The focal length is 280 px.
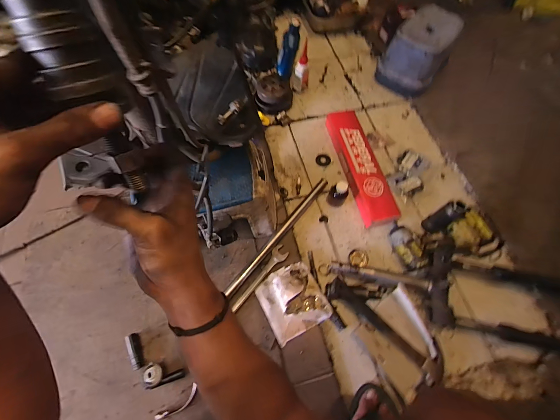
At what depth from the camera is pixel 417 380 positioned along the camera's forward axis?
2.107 feet

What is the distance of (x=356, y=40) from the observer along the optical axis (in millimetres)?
1181

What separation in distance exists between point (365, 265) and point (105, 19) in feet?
2.354

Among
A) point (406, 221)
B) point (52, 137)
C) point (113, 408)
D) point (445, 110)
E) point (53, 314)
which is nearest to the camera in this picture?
point (52, 137)

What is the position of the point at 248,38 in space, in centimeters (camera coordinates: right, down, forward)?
(-12.0, -66.8, 106.4)

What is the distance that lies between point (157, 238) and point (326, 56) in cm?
117.1

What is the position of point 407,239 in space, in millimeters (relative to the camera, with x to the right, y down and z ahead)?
(345, 79, 748)

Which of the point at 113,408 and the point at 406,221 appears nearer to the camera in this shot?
the point at 113,408

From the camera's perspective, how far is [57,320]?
67.3 cm

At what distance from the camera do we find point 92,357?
648mm

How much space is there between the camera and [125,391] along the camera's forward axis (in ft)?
2.034

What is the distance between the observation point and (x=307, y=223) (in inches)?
31.96

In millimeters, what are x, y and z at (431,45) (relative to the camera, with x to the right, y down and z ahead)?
(480, -524, 874)

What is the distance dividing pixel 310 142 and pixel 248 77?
0.343 metres

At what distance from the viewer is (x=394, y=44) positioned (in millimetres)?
965

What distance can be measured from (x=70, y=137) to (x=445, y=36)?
1.173 m

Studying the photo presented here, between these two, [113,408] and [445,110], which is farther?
[445,110]

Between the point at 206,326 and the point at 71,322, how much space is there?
2.047 feet

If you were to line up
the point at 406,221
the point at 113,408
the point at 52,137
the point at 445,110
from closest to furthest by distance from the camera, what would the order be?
the point at 52,137
the point at 113,408
the point at 406,221
the point at 445,110

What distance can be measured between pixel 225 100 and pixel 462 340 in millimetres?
802

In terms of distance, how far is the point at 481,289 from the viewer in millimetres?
758

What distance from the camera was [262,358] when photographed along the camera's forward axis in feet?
1.082

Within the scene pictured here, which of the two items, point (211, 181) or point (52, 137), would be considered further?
point (211, 181)
